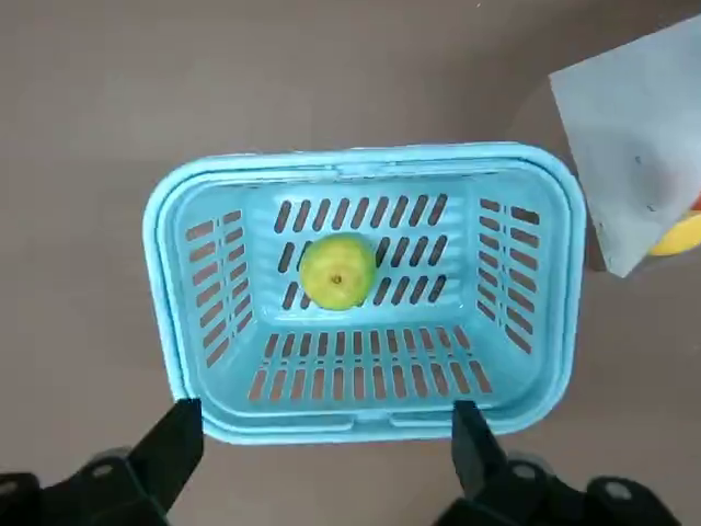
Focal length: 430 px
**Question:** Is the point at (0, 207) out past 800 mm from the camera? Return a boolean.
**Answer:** false

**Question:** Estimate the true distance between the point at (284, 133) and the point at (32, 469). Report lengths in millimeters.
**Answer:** My estimate is 562 mm.

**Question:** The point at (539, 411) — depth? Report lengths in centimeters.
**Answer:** Somewhere near 34.4 cm.

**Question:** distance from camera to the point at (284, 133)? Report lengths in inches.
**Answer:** 18.0 in or so.

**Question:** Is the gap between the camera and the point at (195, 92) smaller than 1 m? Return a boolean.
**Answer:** true

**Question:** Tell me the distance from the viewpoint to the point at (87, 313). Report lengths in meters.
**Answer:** About 0.511 m.

